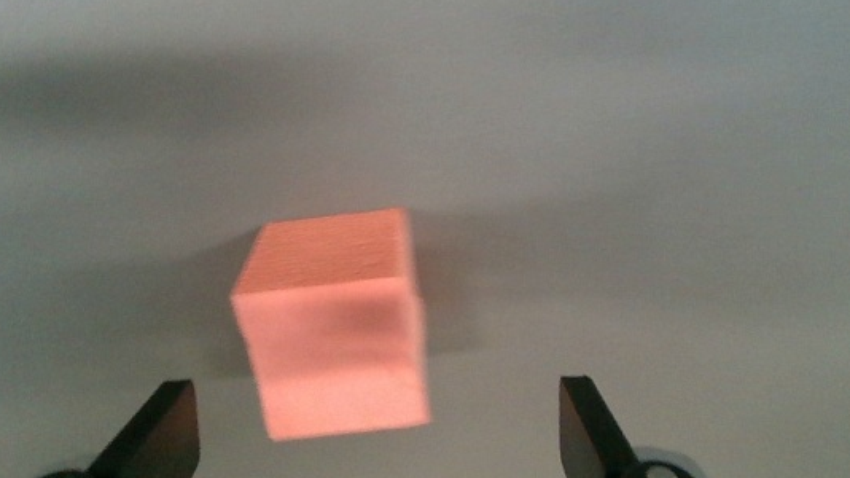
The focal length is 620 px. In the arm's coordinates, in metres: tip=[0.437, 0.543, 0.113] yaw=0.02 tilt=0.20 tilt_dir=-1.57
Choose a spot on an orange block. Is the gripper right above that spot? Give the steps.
Orange block: at (333, 322)
Spot straight below the gripper: (385, 305)
Offset right in the image: about -0.018 m
Offset up in the image: about -0.006 m
Image right, in the arm's axes = (cos(yaw), sin(yaw)) = (cos(0.02), sin(0.02)) = (1.000, 0.020)
Image up, in the arm's axes = (-sin(yaw), cos(yaw)) = (-0.020, 1.000)
Move = offset right * image right + offset up * image up = -0.018 * (1.000, 0.020) + (-0.006) * (-0.020, 1.000) = (-0.018, -0.006) m
Goal = tip + move = (0.437, 0.543) + (-0.018, -0.006) = (0.419, 0.537) m
Distance to move = sqrt((-0.018)^2 + (-0.006)^2) = 0.019 m
Lined up (within 0.02 m)? 0.019 < 0.02, so yes
